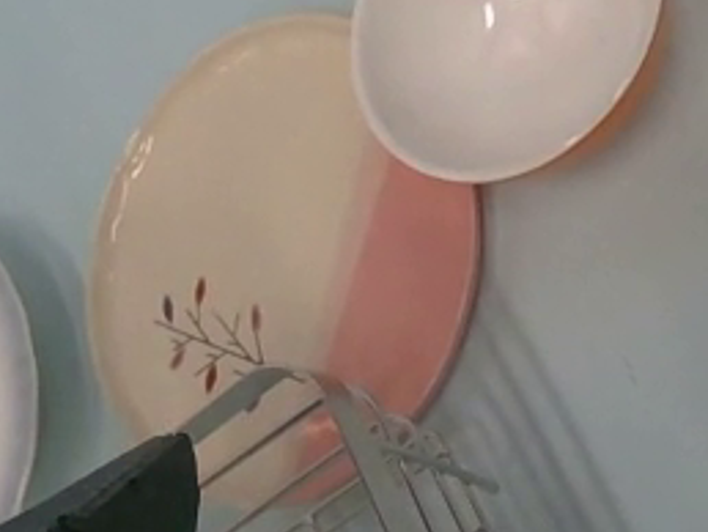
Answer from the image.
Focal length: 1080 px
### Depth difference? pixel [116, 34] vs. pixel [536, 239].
Approximately 0.17 m

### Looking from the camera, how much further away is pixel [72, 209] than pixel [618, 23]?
Approximately 0.17 m

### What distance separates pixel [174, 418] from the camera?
Approximately 0.48 m

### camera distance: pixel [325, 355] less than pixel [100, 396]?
Yes

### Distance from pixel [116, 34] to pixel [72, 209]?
Approximately 0.09 m

